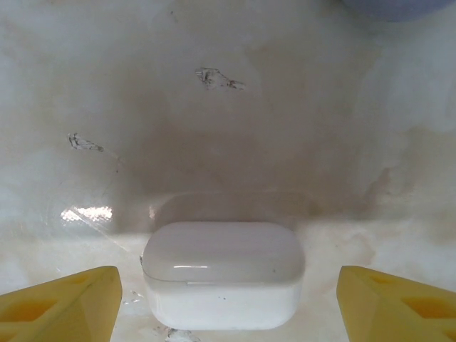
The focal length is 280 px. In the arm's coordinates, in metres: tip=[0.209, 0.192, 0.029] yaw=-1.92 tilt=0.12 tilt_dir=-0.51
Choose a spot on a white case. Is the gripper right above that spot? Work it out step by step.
White case: at (222, 273)
Spot straight below the gripper: (229, 274)
Offset right in the image ≈ -0.002 m
Offset up in the image ≈ -0.001 m
Image right, in the arm's axes = (cos(yaw), sin(yaw)) = (cos(-1.92), sin(-1.92)) = (-0.342, -0.940)
Image up, in the arm's axes = (-sin(yaw), cos(yaw)) = (0.940, -0.342)
Move = offset right × image right + offset up × image up = -0.002 × (-0.342, -0.940) + (-0.001) × (0.940, -0.342) = (0.000, 0.002) m
New position = tip + move = (0.209, 0.192) + (0.000, 0.002) = (0.209, 0.194) m
Length of the move = √(0.000² + 0.002²) = 0.002 m
Lined up (within 0.02 m)? 0.002 < 0.02, so yes
